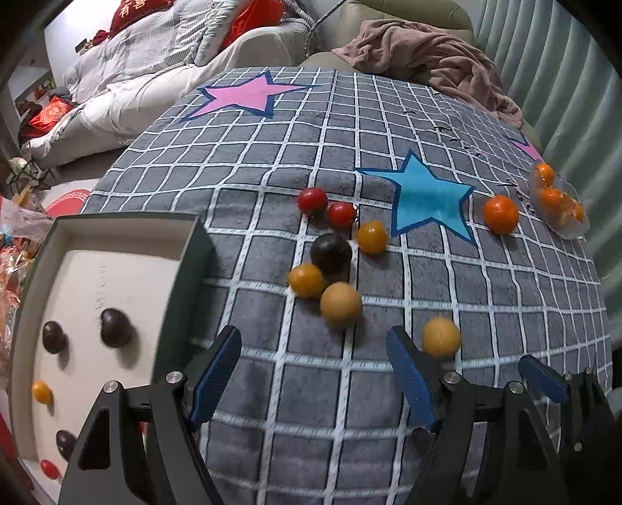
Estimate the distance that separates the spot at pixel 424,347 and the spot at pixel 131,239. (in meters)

0.232 m

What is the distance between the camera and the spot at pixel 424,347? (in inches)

5.1 in

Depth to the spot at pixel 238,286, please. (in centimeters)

15.3 cm

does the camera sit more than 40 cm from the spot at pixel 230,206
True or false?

false

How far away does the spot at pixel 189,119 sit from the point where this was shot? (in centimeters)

26.9 cm

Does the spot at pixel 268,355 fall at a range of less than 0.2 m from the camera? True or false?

true

